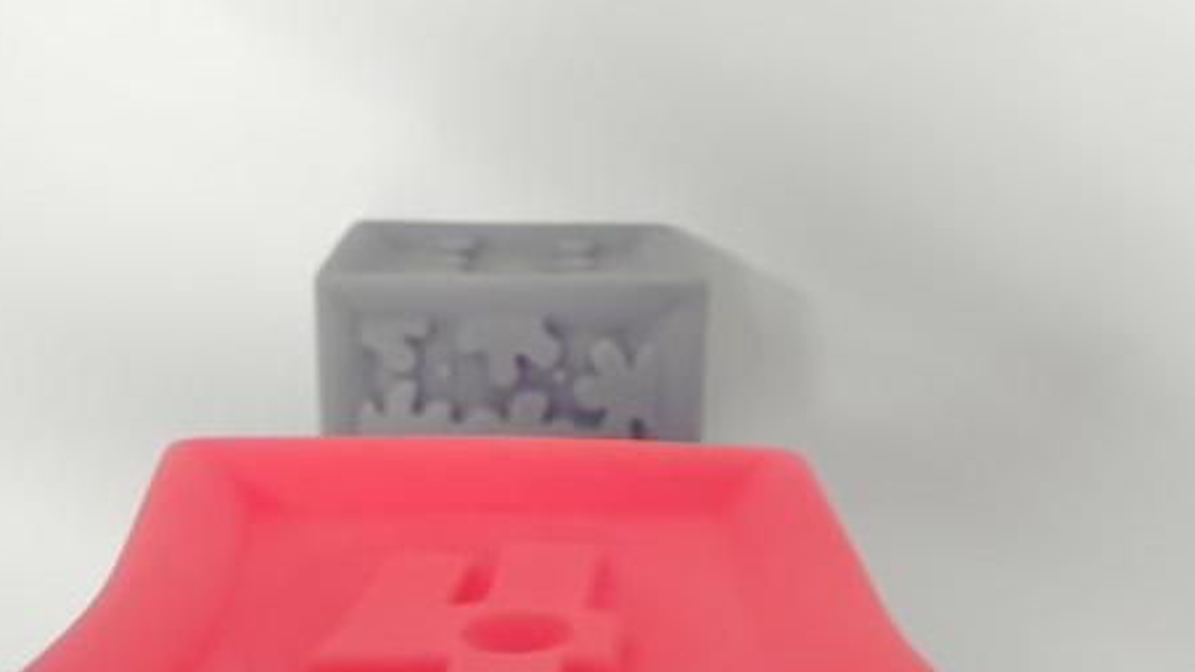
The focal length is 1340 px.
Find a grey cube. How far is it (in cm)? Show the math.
Position in the image: (456, 326)
Edges: (317, 326), (703, 332)
Apparent size = sqrt((703 - 317)^2 + (332 - 326)^2) = 386 px
Actual size ≈ 5.4 cm
Distance from the camera = focal length * actual size / apparent size = 1340 * 5.4 / 386 = 18.7 cm
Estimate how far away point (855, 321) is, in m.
0.239
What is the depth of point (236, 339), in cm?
24.0
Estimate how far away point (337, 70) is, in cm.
22.7
